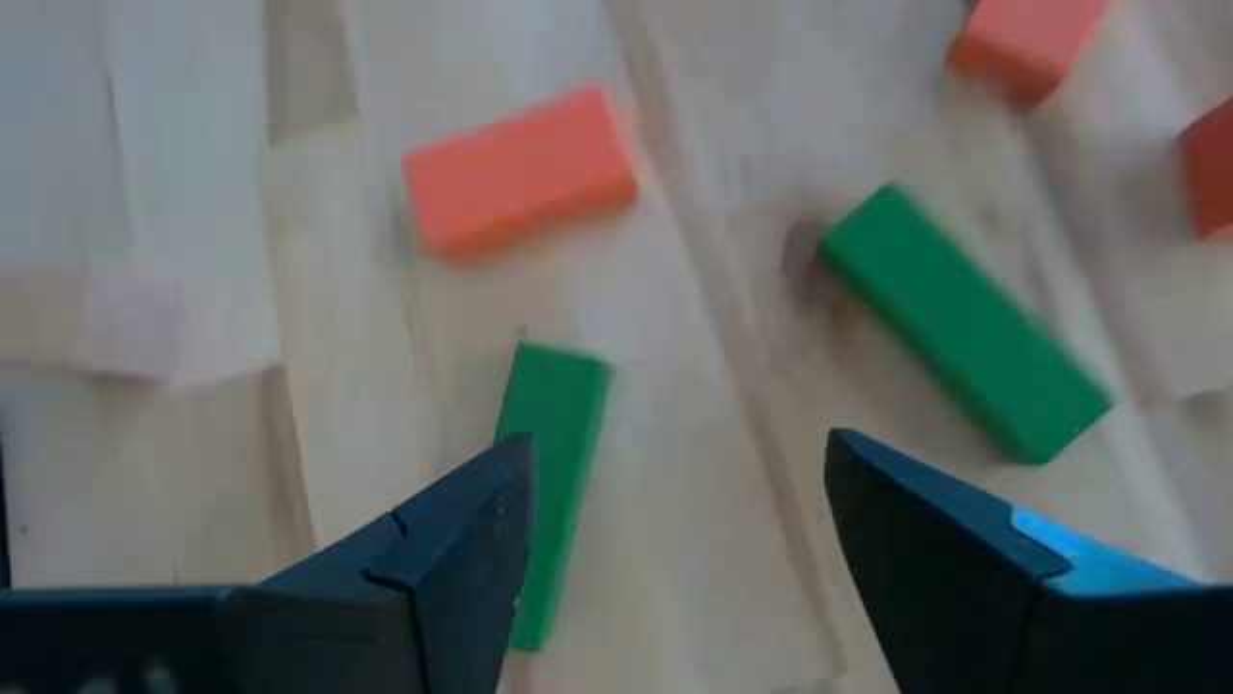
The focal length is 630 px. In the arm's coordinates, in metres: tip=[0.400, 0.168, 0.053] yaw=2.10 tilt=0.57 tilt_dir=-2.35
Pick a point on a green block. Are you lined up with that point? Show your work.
Green block: at (559, 378)
Where the gripper would land: (707, 459)
Offset right in the picture ~ -0.037 m
Offset up in the picture ~ 0.020 m
Picture right, in the arm's axes = (cos(yaw), sin(yaw)) = (cos(2.10), sin(2.10)) = (-0.505, 0.863)
Picture up, in the arm's axes = (-sin(yaw), cos(yaw)) = (-0.863, -0.505)
Move = offset right * picture right + offset up * picture up = -0.037 * (-0.505, 0.863) + 0.020 * (-0.863, -0.505) = (0.001, -0.042) m
Goal = tip + move = (0.400, 0.168) + (0.001, -0.042) = (0.401, 0.126) m
Length of the move = sqrt(0.001**2 + (-0.042)**2) = 0.042 m
Lined up (within 0.02 m)? 0.042 >= 0.02, so no
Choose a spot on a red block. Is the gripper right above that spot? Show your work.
Red block: at (1205, 141)
Where the gripper would land: (707, 459)
Offset right in the picture ~ 0.131 m
Offset up in the picture ~ 0.081 m
Picture right, in the arm's axes = (cos(yaw), sin(yaw)) = (cos(2.10), sin(2.10)) = (-0.505, 0.863)
Picture up, in the arm's axes = (-sin(yaw), cos(yaw)) = (-0.863, -0.505)
Move = offset right * picture right + offset up * picture up = 0.131 * (-0.505, 0.863) + 0.081 * (-0.863, -0.505) = (-0.136, 0.072) m
Goal = tip + move = (0.400, 0.168) + (-0.136, 0.072) = (0.264, 0.240) m
Length of the move = sqrt((-0.136)**2 + 0.072**2) = 0.154 m
Lined up (within 0.02 m)? 0.154 >= 0.02, so no
